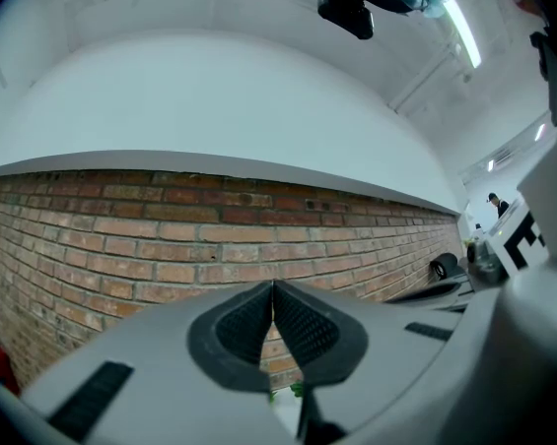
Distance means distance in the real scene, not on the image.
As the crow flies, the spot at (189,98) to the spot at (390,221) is 106 cm.
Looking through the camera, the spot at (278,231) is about 47 cm away.
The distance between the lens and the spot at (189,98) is 33 cm.
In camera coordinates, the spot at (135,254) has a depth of 30 cm.
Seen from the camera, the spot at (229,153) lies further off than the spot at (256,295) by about 24 cm.
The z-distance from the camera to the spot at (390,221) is 72 cm.
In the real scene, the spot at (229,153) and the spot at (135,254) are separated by 38 cm, point to point.
